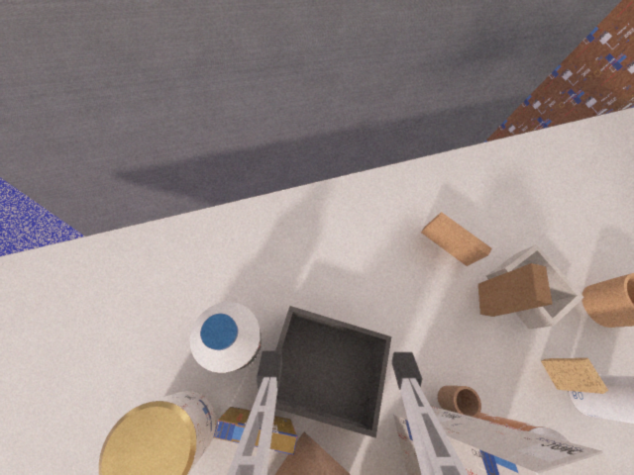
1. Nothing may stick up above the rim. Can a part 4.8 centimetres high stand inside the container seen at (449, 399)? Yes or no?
no
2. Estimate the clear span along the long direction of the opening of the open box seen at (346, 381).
12.1 centimetres
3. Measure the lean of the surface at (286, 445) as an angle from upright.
90°
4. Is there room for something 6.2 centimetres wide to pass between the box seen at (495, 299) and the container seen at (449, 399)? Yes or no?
yes
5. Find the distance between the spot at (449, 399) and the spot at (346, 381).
12.7 centimetres
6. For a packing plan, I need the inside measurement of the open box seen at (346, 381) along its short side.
9.8 centimetres
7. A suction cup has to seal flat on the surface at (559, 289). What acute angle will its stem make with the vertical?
90°
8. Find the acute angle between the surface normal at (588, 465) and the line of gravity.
0°
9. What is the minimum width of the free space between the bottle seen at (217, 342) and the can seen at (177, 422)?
3.4 centimetres
